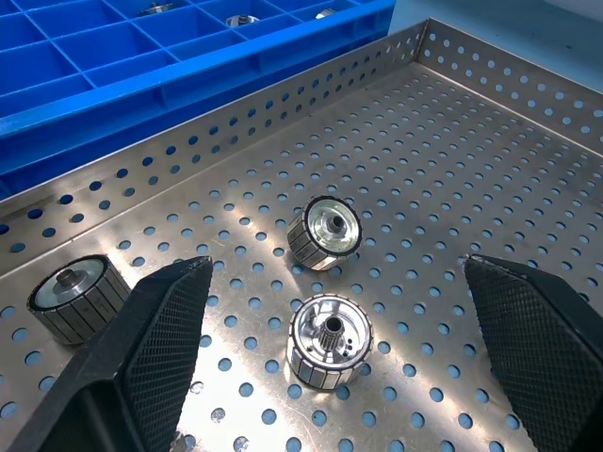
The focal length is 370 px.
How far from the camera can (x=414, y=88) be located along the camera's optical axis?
35.6 cm

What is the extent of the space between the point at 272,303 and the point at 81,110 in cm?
14.3

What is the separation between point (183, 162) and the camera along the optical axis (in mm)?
243

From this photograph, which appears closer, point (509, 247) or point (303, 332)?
point (303, 332)

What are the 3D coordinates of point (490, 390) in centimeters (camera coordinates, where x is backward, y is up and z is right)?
(-18.3, -8.3, 9.7)

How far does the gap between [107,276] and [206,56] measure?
15.3cm

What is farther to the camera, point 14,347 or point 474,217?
point 474,217

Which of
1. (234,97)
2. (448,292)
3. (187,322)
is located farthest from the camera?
(234,97)

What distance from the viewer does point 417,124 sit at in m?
0.321

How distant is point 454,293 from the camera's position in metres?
0.217

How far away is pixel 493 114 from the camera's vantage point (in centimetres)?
34.4

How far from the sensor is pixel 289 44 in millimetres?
280

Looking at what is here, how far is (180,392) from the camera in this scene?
0.249 ft

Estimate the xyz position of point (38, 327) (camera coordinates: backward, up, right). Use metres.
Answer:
(-0.183, -0.052, -0.129)

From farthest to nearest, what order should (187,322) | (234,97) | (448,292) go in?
(234,97) → (448,292) → (187,322)

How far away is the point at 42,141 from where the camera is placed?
0.192 m

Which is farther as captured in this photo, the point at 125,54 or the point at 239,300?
the point at 125,54

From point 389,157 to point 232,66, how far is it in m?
0.134

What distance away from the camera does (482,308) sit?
3.68 inches

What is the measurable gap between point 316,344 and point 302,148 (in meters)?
0.163

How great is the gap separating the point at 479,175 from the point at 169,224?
232mm

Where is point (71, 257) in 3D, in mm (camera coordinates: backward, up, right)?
(-209, -19, -128)

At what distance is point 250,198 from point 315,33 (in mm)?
143
